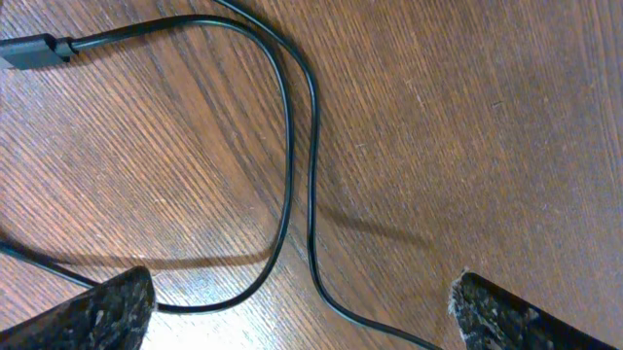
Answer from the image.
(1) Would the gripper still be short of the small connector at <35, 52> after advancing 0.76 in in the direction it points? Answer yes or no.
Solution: yes
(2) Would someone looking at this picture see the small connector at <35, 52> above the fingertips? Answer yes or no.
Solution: Yes.
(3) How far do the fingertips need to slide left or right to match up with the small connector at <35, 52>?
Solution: My estimate is 92 mm to the left.
